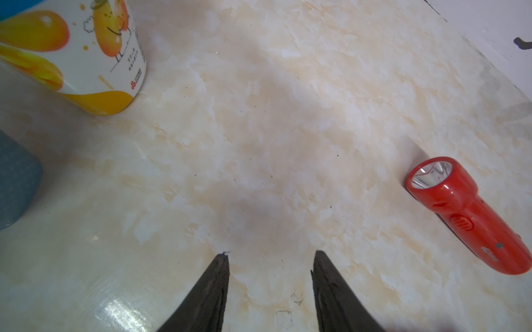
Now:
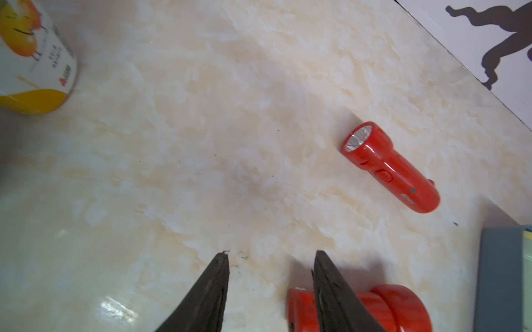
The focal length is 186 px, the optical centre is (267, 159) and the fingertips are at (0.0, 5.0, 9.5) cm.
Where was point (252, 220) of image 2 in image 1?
[307, 257]
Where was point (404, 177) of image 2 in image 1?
[489, 228]
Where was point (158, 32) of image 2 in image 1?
[224, 43]
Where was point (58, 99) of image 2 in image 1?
[125, 102]
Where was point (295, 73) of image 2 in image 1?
[355, 95]
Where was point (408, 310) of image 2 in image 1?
out of view
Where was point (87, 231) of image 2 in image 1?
[134, 248]
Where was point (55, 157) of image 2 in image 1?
[113, 161]
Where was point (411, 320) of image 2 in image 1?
out of view
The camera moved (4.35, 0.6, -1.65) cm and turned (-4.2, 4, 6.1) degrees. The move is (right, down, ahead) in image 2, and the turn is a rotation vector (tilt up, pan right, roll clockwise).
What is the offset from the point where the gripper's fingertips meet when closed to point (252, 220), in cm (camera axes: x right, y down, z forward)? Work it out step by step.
Match in image 1: (307, 257)
Lens distortion: small
With the camera's turn undone = (307, 257) rotated by (4.2, -4, -6.1) degrees = (301, 235)
Parallax in x = 301 - 252 = 49 px
Pixels from centre = 301 - 267 = 34 px
Depth = (focal length · move right - pixels from centre · move ahead) / parallax = (186 · 4.35 - 34 · (-1.65)) / 49 = (809.1 - (-56.1)) / 49 = 865.2 / 49 = 17.7 cm
Right of the camera ≈ -1.4 cm
Down from the camera ≈ 5.4 cm
From the fingertips = (right, down, depth) - fingertips = (-1.4, 5.4, 17.7) - (0.0, 5.0, 9.5) = (-1.4, 0.4, 8.2) cm
Would the fingertips close on that exact spot? no
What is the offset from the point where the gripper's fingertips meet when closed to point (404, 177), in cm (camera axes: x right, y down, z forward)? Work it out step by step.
Match in image 1: (489, 228)
Lens distortion: small
With the camera's turn undone = (489, 228) rotated by (4.2, -4, -6.1) degrees = (461, 188)
Parallax in x = 461 - 404 = 57 px
Pixels from centre = 461 - 267 = 194 px
Depth = (focal length · move right - pixels from centre · move ahead) / parallax = (186 · 4.35 - 194 · (-1.65)) / 57 = (809.1 - (-320.1)) / 57 = 1129.2 / 57 = 19.8 cm
Right of the camera ≈ 14.6 cm
Down from the camera ≈ 1.7 cm
From the fingertips = (right, down, depth) - fingertips = (14.6, 1.7, 19.8) - (0.0, 5.0, 9.5) = (14.6, -3.3, 10.3) cm
Would the fingertips close on that exact spot? no
